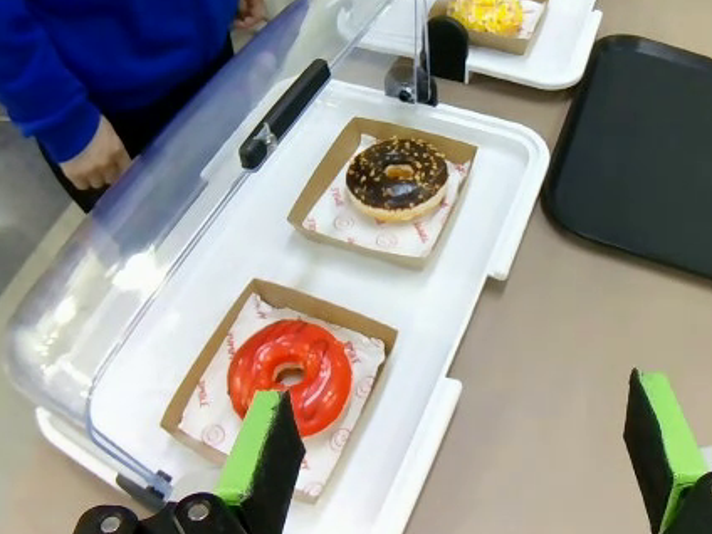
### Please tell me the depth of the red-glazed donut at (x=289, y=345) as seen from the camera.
433 millimeters.

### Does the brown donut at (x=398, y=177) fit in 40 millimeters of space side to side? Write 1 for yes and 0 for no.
0

